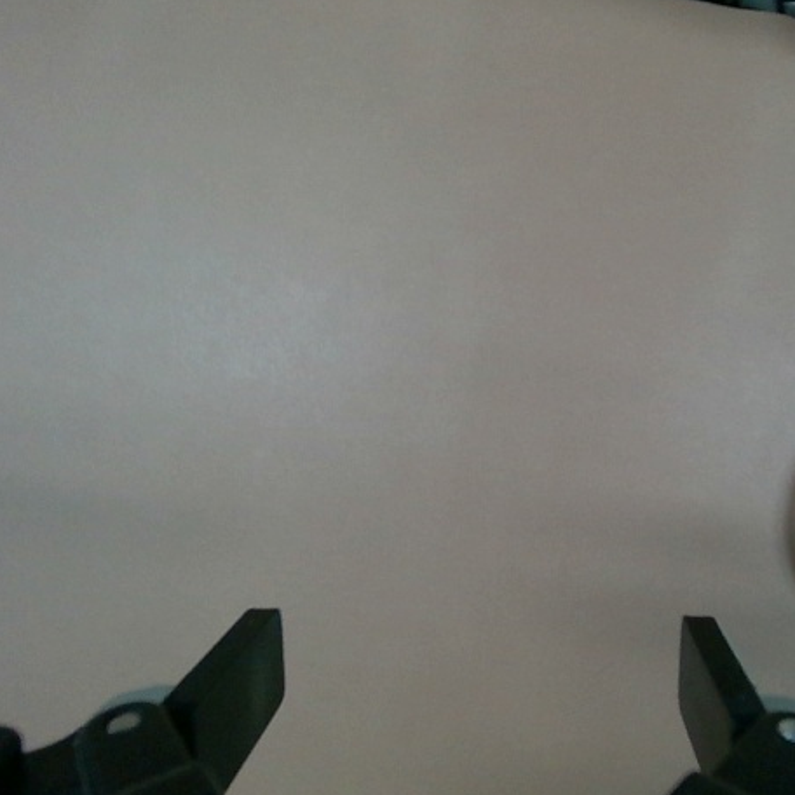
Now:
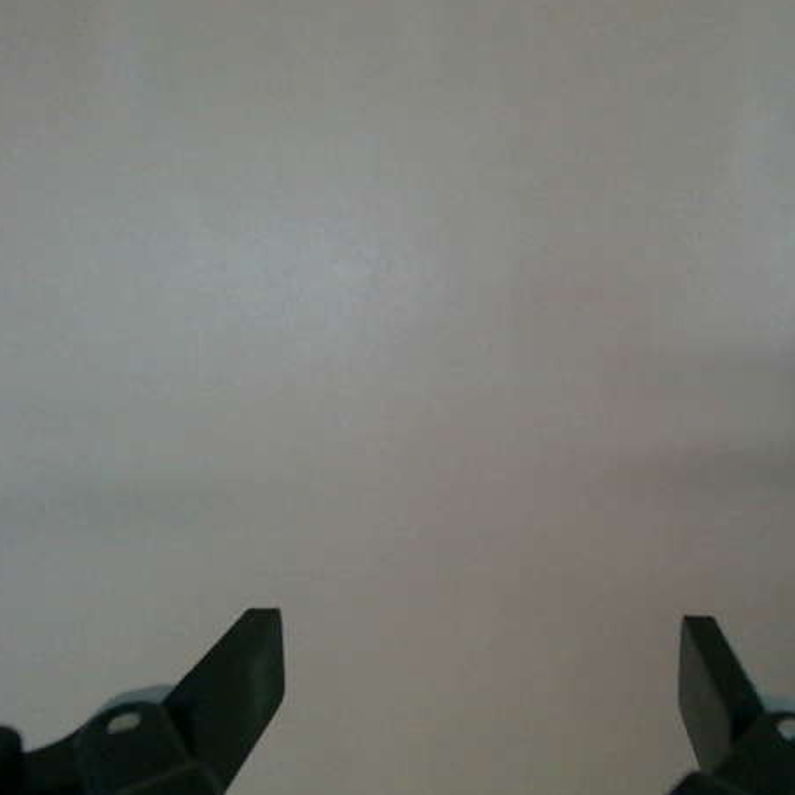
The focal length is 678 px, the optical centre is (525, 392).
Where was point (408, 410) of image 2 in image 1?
[333, 461]
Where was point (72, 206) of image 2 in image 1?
[10, 163]
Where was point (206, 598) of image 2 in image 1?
[36, 639]
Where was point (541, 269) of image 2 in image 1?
[509, 338]
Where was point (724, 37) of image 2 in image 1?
[733, 152]
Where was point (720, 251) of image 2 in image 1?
[697, 359]
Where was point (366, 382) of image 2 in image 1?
[293, 421]
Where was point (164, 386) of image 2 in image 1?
[59, 379]
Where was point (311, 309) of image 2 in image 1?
[250, 329]
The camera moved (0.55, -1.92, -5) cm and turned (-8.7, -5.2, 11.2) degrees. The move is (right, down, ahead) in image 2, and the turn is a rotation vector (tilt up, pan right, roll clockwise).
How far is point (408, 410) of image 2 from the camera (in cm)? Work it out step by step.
Same point in image 1: (333, 461)
Lens distortion: small
Corrected for the turn = (333, 461) rotated by (8.7, 5.2, -11.2) degrees = (405, 387)
Disparity in y = 387 - 410 = -23 px
Pixels from centre = 387 - 392 = -5 px
Depth = (focal length * move down - pixels from centre * move ahead) / disparity = (678 * (-1.92) - (-5) * (-5)) / (-23) = (-1301.76 - 25) / (-23) = -1326.76 / (-23) = 57.7 cm
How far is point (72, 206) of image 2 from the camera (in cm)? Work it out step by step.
Same point in image 1: (10, 163)
Lens distortion: small
Corrected for the turn = (10, 163) rotated by (8.7, 5.2, -11.2) degrees = (35, 162)
Disparity in y = 162 - 206 = -44 px
Pixels from centre = 162 - 392 = -230 px
Depth = (focal length * move down - pixels from centre * move ahead) / disparity = (678 * (-1.92) - (-230) * (-5)) / (-44) = (-1301.76 - 1150) / (-44) = -2451.76 / (-44) = 55.7 cm
